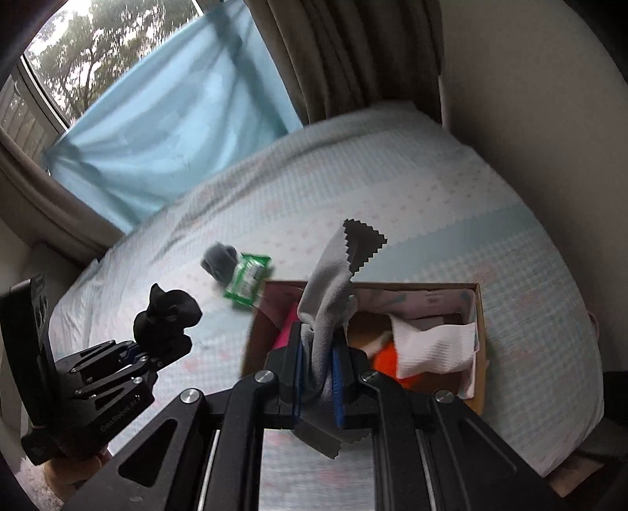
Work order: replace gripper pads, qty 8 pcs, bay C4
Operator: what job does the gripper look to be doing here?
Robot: It seems to be moving a grey cloth into or out of a box of fabric items on a bed.
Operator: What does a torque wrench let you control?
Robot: It lets you tighten a fastener to a set torque.
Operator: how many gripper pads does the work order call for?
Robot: 8 pcs
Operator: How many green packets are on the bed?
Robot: There is one green packet.
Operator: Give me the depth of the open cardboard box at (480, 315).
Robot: Looks like 22.8 centimetres.
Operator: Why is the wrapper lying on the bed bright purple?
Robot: It isn't purple, the wrapper on the bed is green.
